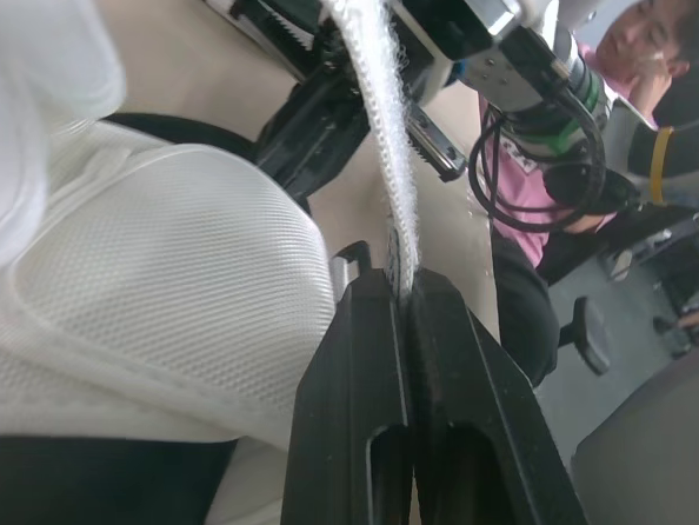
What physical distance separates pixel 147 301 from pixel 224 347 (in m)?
0.020

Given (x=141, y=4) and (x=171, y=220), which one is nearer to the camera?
(x=171, y=220)

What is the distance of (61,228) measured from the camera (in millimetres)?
94

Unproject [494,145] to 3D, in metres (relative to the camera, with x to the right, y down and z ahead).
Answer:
(0.111, -0.089, 0.351)

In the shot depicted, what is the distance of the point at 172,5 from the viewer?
10.40 inches

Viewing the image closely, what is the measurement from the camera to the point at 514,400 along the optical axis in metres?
0.060

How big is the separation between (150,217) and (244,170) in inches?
1.85

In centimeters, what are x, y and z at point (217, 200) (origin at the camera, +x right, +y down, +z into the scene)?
(-3.5, -1.6, 12.2)

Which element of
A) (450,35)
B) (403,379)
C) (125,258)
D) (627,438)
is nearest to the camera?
(403,379)

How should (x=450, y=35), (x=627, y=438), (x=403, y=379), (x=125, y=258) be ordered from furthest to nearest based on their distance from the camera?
1. (x=627, y=438)
2. (x=450, y=35)
3. (x=125, y=258)
4. (x=403, y=379)

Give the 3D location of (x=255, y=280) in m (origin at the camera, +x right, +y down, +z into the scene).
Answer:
(-0.022, 0.004, 0.110)

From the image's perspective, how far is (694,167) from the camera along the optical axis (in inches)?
11.48

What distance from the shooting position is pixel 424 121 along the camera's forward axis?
0.653 ft

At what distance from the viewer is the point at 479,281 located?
0.327 m

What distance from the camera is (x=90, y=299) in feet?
0.305

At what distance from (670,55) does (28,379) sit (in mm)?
1131

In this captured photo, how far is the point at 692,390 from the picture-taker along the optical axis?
22.4 cm

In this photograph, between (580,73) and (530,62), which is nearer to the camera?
(530,62)

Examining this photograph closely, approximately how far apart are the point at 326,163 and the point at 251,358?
0.112 meters

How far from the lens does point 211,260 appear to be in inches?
4.31

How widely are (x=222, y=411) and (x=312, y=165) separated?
0.117 m

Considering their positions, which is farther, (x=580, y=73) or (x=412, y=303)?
(x=580, y=73)

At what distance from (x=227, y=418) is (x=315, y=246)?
0.204ft
